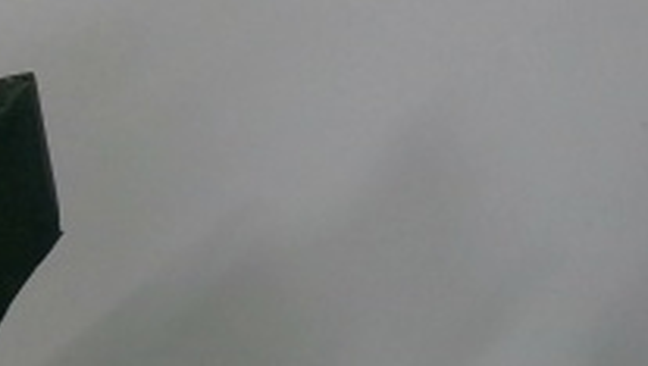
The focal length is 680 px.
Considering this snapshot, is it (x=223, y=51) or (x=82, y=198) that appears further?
(x=223, y=51)

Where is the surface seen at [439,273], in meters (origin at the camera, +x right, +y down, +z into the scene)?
(0.024, 0.019, 0.146)

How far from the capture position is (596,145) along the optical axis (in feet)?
0.551

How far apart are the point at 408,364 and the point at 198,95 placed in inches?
2.94

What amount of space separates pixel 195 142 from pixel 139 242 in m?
0.026

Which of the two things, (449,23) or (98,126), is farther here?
(449,23)

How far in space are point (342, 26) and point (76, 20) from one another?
0.066 m

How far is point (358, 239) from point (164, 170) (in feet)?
0.145

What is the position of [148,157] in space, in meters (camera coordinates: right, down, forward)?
(-0.038, -0.006, 0.147)

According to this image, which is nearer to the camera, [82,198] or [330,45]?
[82,198]

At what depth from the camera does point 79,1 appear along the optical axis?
0.163 m

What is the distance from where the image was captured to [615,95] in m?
0.176

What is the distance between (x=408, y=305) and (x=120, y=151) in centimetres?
6.9

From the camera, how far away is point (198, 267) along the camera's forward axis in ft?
0.454

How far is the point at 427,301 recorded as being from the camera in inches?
5.62

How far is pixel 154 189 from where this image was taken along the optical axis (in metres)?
0.144

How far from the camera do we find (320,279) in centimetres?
14.1

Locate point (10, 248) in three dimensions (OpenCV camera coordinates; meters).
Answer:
(-0.036, 0.007, 0.077)

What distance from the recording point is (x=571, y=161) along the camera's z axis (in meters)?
0.165

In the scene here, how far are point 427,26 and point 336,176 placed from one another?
0.053 meters

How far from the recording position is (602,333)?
146 mm
